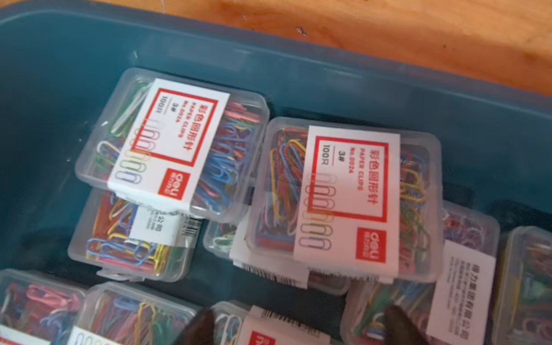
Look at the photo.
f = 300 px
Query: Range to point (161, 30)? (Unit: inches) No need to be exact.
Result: approximately 5 inches
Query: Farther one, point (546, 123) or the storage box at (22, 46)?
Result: the storage box at (22, 46)
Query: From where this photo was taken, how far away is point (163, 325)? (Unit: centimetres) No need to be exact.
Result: approximately 13 centimetres
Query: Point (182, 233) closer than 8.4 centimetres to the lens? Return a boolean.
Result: false
